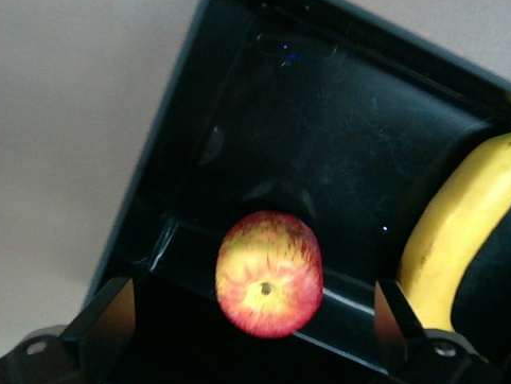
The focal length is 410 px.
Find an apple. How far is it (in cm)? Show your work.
Position in the image: (268, 266)
Opposite edges: (269, 211), (269, 337)
Apparent size = 337 - 211 = 126 px
Real size ~ 7.8 cm
Depth = focal length * real size / apparent size = 410 * 7.8 / 126 = 25.4 cm
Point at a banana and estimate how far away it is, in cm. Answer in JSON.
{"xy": [487, 184], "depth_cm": 25.3}
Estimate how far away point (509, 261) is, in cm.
30.3
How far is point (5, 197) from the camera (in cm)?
31.8
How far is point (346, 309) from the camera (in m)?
0.322
